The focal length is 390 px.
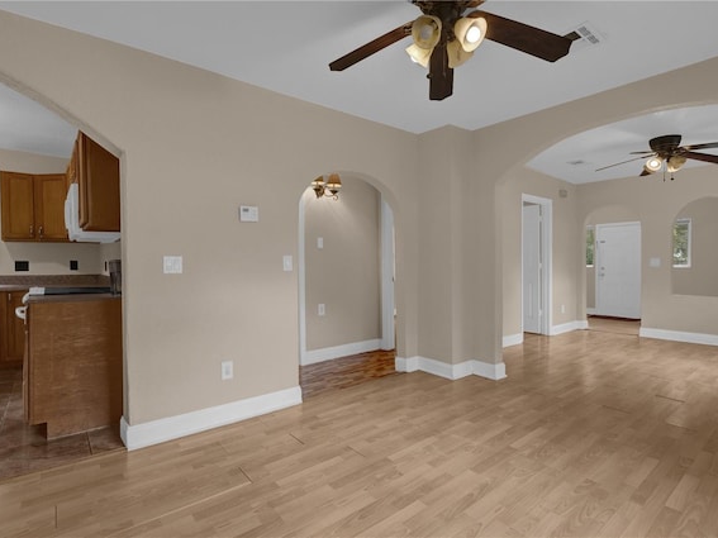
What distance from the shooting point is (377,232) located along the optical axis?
222 inches

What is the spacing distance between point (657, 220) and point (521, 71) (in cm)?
494

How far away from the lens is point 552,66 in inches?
114

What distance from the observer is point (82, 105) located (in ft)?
8.22

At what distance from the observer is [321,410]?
331 centimetres

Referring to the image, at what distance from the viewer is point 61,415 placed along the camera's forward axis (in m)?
2.83

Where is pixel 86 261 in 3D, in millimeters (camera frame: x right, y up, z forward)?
(-3839, 107, 5511)

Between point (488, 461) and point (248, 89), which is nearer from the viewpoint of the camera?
point (488, 461)

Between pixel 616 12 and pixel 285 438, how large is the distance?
346cm

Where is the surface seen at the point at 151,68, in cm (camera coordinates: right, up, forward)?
(-146, 141, 275)

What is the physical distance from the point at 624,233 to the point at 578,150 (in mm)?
4491

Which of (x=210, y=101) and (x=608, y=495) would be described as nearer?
(x=608, y=495)

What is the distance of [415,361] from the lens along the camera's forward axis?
4457 millimetres

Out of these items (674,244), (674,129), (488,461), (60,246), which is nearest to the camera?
(488,461)

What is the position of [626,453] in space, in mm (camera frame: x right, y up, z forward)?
(1754, -1213, 2520)

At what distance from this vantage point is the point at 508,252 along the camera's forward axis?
579 cm

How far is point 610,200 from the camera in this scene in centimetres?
669

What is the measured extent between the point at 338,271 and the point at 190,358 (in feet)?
8.53

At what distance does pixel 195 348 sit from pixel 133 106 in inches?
69.2

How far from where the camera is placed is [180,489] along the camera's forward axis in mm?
2186

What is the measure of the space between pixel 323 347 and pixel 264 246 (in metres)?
2.18

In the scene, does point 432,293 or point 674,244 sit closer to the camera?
point 432,293

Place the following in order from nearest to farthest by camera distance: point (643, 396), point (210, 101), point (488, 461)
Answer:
point (488, 461), point (210, 101), point (643, 396)
